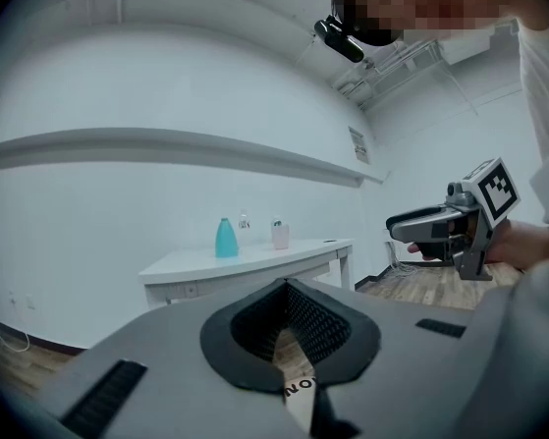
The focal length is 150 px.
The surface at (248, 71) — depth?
107.7 centimeters.
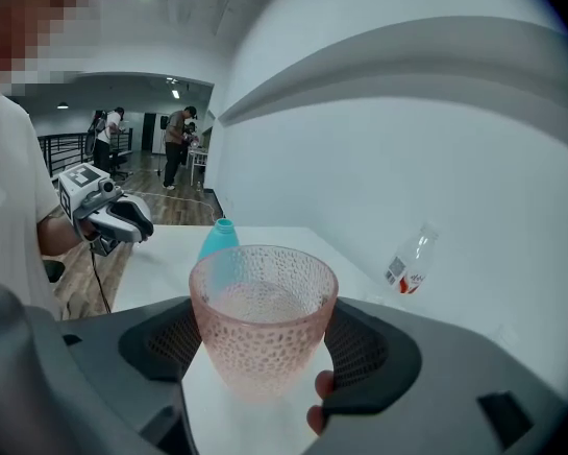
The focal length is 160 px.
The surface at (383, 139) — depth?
45.7 centimeters.
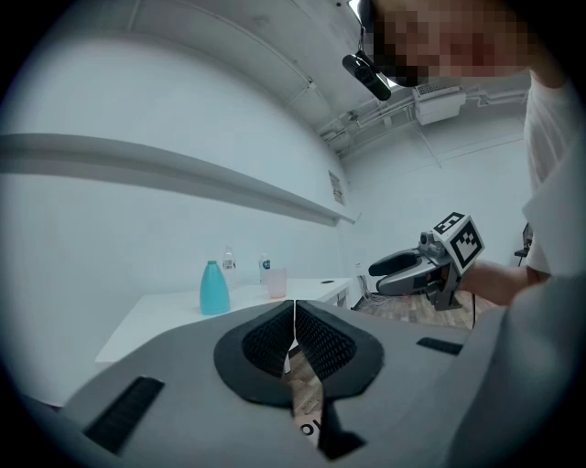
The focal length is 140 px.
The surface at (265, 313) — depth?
8.5 centimeters.
